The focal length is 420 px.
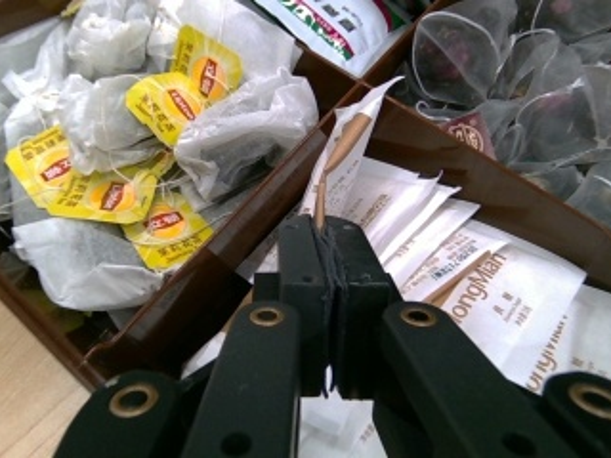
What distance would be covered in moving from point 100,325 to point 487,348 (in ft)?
0.383

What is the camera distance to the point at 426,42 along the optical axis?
0.158 meters

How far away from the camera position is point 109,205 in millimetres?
138

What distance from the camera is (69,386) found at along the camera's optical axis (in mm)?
149

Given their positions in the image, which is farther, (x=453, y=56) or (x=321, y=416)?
(x=453, y=56)

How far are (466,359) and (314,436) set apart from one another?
77 mm

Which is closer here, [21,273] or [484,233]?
[21,273]

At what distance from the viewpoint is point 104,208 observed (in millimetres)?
136

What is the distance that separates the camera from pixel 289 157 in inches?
5.42

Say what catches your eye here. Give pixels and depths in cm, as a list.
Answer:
- divider (191, 287): 12.8 cm

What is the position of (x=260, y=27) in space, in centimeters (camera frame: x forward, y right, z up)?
(15.2, -1.7, 7.5)

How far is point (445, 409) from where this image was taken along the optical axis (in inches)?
2.10

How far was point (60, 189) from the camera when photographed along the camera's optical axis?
14.0 cm

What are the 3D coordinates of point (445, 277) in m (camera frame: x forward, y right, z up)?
(0.135, 0.045, -0.016)

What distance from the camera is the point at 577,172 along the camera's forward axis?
160 mm

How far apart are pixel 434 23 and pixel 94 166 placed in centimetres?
13.2

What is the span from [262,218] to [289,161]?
0.89 inches
